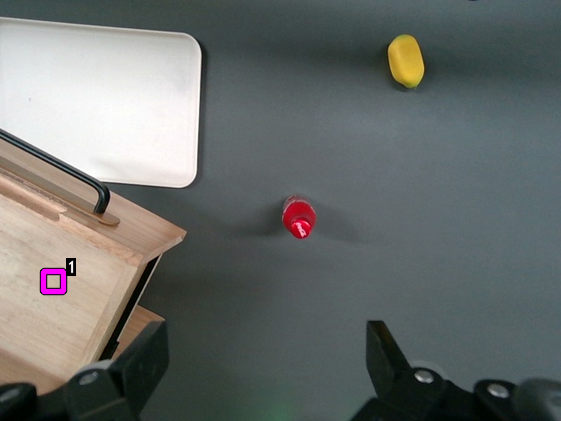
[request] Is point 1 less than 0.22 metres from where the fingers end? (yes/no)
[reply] No
